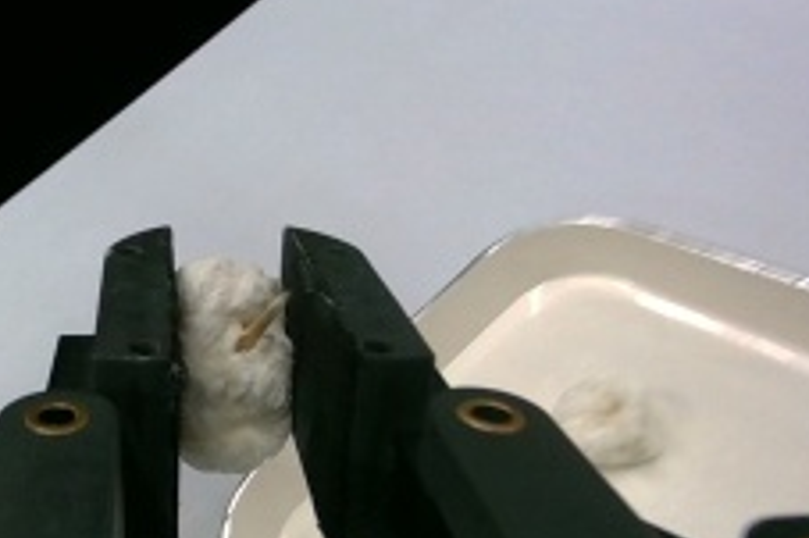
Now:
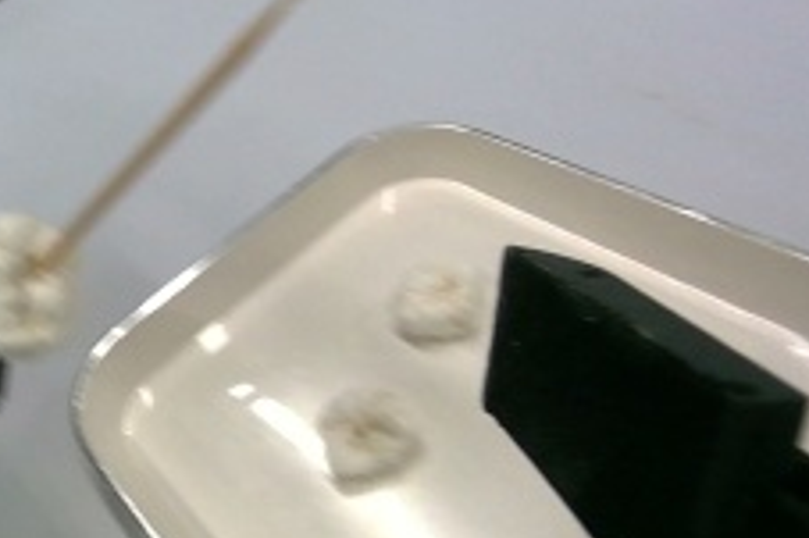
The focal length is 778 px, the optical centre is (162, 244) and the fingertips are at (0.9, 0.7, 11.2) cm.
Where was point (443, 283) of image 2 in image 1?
[607, 404]
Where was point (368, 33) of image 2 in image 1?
[500, 112]
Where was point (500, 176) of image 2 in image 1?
[659, 270]
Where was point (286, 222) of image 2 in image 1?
[426, 334]
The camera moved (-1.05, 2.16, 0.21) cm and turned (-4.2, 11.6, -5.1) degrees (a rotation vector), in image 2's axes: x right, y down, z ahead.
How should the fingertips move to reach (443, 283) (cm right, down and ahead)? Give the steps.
Match in image 1: (607, 404)
Lens distortion: small
Without the rotation = (607, 404) rotated by (4.2, -11.6, 5.1) degrees = (402, 363)
Disparity in y = 363 - 283 = 80 px
Pixels from centre = 363 - 244 = 119 px
Depth = (focal length * move down - pixels from centre * move ahead) / disparity = (778 * 2.16 - 119 * 0.21) / 80 = (1680.48 - 24.99) / 80 = 1655.49 / 80 = 20.7 cm
Right of the camera = (x - centre x) * depth / focal length = (443 - 162) * 20.7 / 778 = 7.5 cm
Down from the camera = (y - centre y) * depth / focal length = (283 - 244) * 20.7 / 778 = 1.0 cm
Offset = (right, down, depth) - fingertips = (7.5, 1.0, 20.7) - (0.9, 0.7, 11.2) = (6.6, 0.3, 9.5) cm
Between the fingers? no
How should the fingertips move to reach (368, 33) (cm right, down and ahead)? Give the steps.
Match in image 1: (500, 112)
Lens distortion: small
Without the rotation = (500, 112) rotated by (4.2, -11.6, 5.1) degrees = (341, 85)
Disparity in y = 85 - 33 = 52 px
Pixels from centre = 85 - 244 = -159 px
Depth = (focal length * move down - pixels from centre * move ahead) / disparity = (778 * 2.16 - (-159) * 0.21) / 52 = (1680.48 - (-33.39)) / 52 = 1713.87 / 52 = 33.0 cm
Right of the camera = (x - centre x) * depth / focal length = (368 - 162) * 33.0 / 778 = 8.7 cm
Down from the camera = (y - centre y) * depth / focal length = (33 - 244) * 33.0 / 778 = -8.9 cm
Offset = (right, down, depth) - fingertips = (8.7, -8.9, 33.0) - (0.9, 0.7, 11.2) = (7.8, -9.6, 21.8) cm
Between the fingers? no
